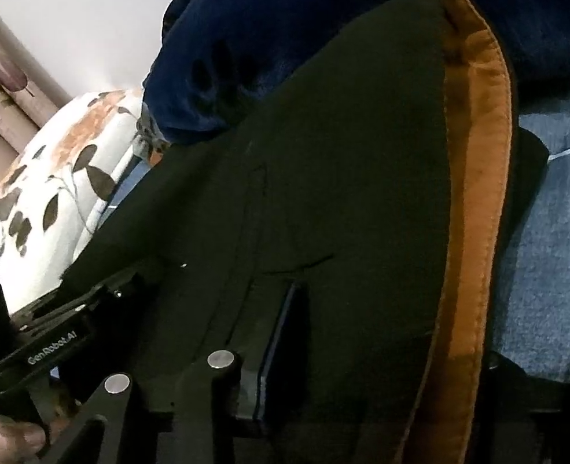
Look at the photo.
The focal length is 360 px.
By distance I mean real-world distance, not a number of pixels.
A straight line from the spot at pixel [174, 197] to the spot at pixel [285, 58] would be 111 mm long.
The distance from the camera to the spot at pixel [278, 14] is 159 mm.
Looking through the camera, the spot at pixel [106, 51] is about 549 mm away.
